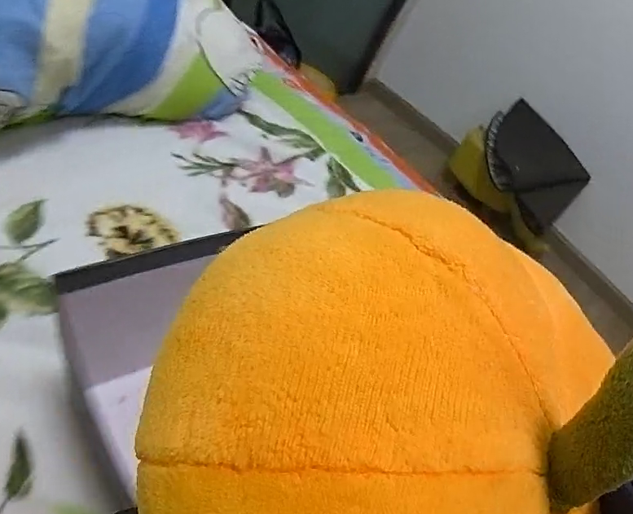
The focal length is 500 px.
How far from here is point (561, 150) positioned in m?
1.590

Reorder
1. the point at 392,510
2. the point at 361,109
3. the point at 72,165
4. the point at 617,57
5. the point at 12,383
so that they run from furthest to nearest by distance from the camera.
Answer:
the point at 361,109 → the point at 617,57 → the point at 72,165 → the point at 12,383 → the point at 392,510

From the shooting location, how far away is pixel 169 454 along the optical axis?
74 mm

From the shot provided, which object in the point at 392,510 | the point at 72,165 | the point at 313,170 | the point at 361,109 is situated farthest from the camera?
the point at 361,109

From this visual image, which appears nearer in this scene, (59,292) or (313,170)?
(59,292)

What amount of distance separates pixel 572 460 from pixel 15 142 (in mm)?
517

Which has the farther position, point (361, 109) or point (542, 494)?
point (361, 109)

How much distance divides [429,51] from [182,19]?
1.586 metres

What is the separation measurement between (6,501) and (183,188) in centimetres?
31.3

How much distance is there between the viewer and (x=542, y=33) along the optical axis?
1.516m

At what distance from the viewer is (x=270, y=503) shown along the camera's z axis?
6.6cm

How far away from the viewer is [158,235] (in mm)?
412

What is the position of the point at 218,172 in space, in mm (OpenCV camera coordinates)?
(-99, -85, 492)

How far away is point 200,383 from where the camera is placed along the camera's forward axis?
0.078 m

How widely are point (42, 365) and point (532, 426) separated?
318mm

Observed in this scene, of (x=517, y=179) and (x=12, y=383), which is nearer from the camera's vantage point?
(x=12, y=383)

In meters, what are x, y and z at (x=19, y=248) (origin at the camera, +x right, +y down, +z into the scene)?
(-0.240, -0.014, 0.352)

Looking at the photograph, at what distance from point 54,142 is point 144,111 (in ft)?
0.326

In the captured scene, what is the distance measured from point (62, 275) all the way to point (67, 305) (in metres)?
0.016

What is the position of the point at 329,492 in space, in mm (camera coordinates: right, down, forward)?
(1, 33, 65)

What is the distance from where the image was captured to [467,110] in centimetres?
181.9

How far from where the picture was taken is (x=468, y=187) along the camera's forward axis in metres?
1.710

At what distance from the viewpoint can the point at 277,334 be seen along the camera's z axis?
7.6cm
